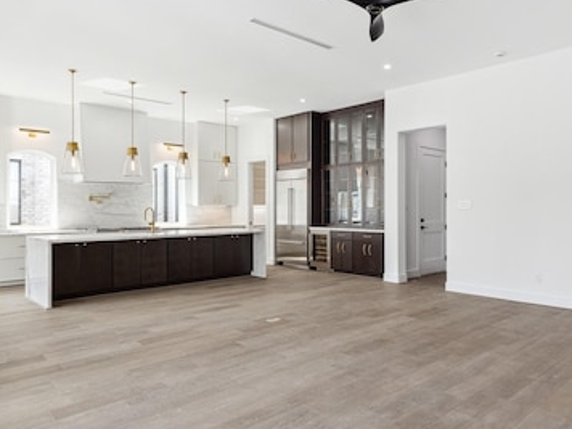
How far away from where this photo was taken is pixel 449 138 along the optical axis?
6.30 meters

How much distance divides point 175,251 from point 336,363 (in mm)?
4584

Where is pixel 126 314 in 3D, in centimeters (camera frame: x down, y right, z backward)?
(117, -181, -551)

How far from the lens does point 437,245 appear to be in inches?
325

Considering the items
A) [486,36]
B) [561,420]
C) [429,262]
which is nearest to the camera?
[561,420]

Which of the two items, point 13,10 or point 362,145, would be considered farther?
point 362,145

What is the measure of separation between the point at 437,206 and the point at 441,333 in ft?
14.4

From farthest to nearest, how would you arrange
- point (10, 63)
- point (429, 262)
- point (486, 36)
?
1. point (429, 262)
2. point (10, 63)
3. point (486, 36)

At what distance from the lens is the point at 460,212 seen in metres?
6.13

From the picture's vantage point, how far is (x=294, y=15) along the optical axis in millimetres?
4435

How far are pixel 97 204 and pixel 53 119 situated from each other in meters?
1.71

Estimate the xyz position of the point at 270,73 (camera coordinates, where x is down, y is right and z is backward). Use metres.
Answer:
(-2.01, -0.17, -6.44)

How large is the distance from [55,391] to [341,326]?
2.49m

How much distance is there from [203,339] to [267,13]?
3199 mm

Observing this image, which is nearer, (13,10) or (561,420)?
(561,420)

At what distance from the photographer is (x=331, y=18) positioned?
4.45 meters

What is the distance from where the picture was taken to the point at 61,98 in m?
8.51

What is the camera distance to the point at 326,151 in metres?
9.07

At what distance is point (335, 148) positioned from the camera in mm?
8910

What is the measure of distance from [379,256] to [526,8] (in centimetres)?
454

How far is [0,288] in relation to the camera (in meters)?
7.78

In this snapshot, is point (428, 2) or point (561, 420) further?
point (428, 2)

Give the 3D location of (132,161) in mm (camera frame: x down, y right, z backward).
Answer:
(-749, -2108, -6684)
